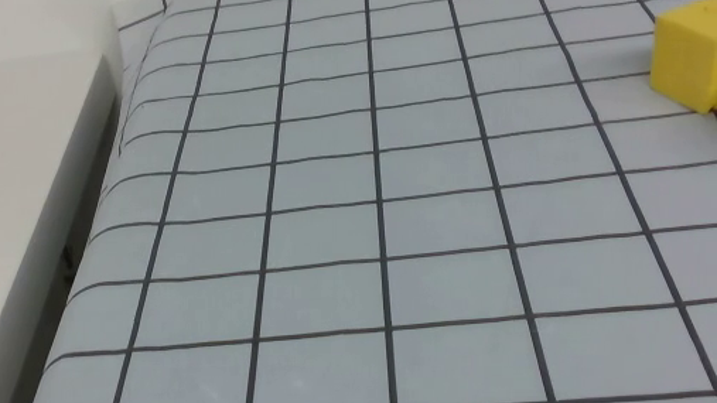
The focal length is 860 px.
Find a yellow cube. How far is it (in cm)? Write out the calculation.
Location: (689, 54)
Edges: (683, 6), (683, 105)
Size in pixels = 105 - 6 = 99 px
Physical size: about 4.2 cm
Depth = focal length * physical size / size in pixels = 860 * 4.2 / 99 = 36.5 cm
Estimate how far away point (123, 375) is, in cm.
31.1
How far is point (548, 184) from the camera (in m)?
0.357
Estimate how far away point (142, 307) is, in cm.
34.1
